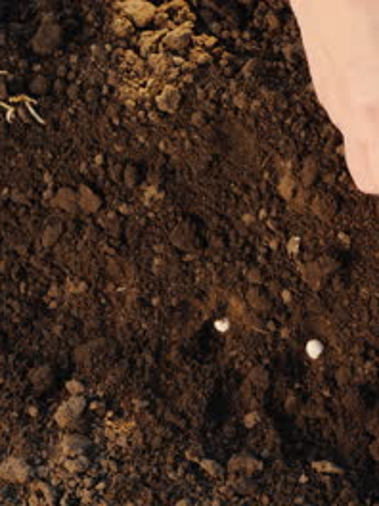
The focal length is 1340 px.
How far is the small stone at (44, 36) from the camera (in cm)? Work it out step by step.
Edge pixels: (53, 15), (35, 52)
Actual size ≈ 2.3 cm
Size in the image = √((53 - 35)² + (52 - 15)²) = 41 px
Distance from the camera = focal length × actual size / size in the image = 1340 × 2.3 / 41 = 75.2 cm
